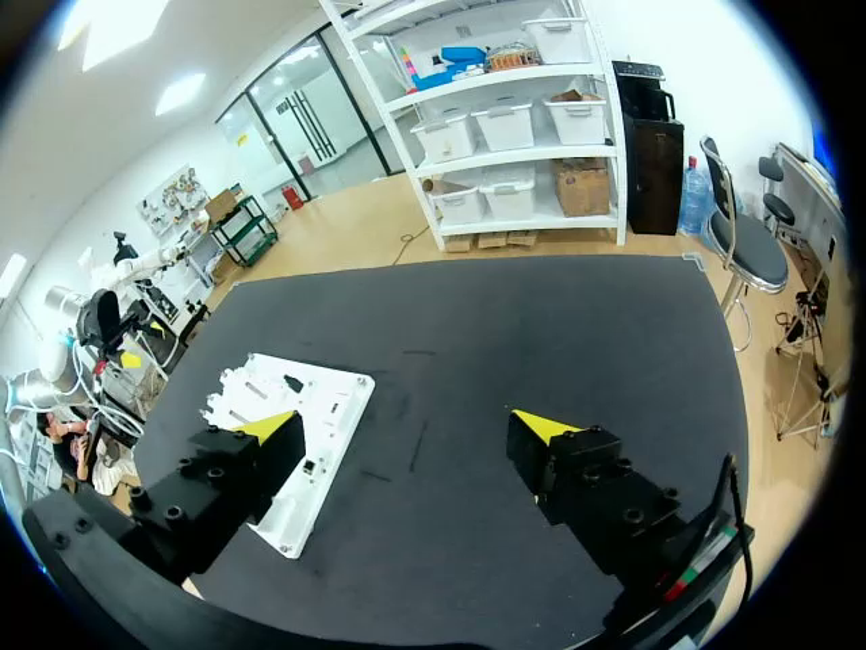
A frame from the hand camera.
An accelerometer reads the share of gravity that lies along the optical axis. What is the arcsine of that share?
Approximately 45°.
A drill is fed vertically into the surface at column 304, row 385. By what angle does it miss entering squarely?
Approximately 3°.
